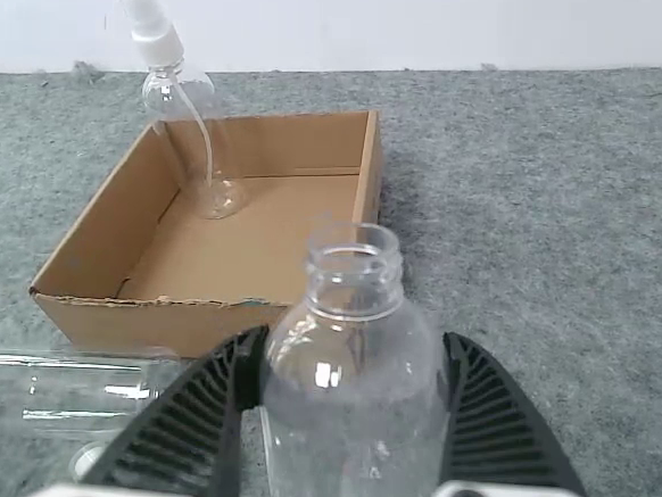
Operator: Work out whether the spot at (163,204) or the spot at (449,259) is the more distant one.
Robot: The spot at (163,204).
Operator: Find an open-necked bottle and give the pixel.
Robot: (353,306)
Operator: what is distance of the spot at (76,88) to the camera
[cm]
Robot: 52.5 centimeters.
